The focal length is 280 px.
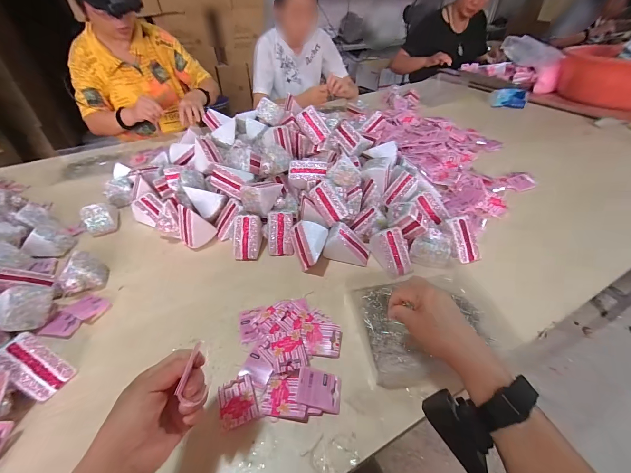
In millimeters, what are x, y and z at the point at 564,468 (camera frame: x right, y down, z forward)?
(219, 205, 251)

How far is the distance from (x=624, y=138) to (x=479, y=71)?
2.447ft

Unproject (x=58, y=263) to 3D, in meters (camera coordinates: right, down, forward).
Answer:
(-0.509, 0.053, 0.563)

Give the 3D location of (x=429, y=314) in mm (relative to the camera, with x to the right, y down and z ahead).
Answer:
(134, 92, 334)

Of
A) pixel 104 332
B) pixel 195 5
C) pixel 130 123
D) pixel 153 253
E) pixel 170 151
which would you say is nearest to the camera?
pixel 104 332

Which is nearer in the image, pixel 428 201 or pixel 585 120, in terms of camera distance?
pixel 428 201

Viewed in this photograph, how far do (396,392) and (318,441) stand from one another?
0.395ft

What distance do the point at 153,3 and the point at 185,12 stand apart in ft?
0.597

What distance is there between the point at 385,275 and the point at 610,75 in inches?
54.88

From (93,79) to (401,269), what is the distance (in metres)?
1.232

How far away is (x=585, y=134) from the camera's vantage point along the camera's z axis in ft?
3.505

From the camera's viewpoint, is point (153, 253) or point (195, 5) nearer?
point (153, 253)

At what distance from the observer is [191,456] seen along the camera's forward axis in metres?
0.330

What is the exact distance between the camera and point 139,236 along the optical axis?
64.4 centimetres

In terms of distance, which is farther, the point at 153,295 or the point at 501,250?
the point at 501,250

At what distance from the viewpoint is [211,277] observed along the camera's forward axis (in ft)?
1.800

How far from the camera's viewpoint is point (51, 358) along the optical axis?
39.0 cm

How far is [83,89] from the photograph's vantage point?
3.319ft

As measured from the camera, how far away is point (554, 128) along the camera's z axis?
1.142m

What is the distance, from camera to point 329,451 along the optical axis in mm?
338

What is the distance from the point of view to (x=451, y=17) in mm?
1708

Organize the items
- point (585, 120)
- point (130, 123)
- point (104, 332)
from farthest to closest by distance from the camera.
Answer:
point (585, 120), point (130, 123), point (104, 332)

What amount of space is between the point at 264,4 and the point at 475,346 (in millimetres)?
2382
